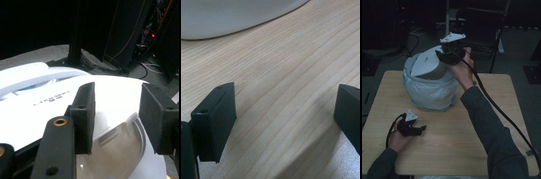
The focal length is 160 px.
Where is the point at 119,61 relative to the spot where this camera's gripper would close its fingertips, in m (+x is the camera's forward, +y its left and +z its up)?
(1.448, -0.278, 0.278)

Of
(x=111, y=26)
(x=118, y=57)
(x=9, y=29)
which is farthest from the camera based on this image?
(x=118, y=57)

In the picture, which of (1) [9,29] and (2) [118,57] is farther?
(2) [118,57]

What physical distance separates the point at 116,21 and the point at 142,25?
21.6cm

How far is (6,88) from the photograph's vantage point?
0.578 feet

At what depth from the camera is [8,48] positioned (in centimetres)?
131.9

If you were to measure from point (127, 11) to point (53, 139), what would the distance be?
132.2 centimetres

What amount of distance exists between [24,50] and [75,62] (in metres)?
0.45

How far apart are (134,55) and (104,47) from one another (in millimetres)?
410

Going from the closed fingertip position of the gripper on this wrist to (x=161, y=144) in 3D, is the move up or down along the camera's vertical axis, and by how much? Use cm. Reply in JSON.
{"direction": "down", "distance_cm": 2.0}

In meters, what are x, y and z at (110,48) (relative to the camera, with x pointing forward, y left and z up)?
(1.484, -0.191, 0.374)

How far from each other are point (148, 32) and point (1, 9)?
1.41m

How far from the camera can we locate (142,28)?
1309mm

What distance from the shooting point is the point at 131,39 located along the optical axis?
1318 millimetres

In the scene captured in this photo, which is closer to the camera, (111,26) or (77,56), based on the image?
(111,26)

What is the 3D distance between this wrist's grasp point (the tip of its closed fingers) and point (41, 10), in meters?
1.36

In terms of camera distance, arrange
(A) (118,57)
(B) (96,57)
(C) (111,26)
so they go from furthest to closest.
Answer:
(B) (96,57), (A) (118,57), (C) (111,26)

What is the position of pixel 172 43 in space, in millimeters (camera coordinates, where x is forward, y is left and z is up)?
(1516, -810, 447)

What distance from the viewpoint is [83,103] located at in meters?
0.08

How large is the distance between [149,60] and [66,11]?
44.90 inches

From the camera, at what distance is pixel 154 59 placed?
200.4cm

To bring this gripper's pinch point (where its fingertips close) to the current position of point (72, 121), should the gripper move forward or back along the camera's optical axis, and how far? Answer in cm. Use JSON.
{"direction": "back", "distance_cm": 4.1}

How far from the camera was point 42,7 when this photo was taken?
1262 millimetres

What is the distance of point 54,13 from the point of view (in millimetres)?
1356

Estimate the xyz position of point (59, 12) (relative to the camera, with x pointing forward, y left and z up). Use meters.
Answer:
(1.371, 0.250, 0.645)

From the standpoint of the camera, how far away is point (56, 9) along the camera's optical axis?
1.34m
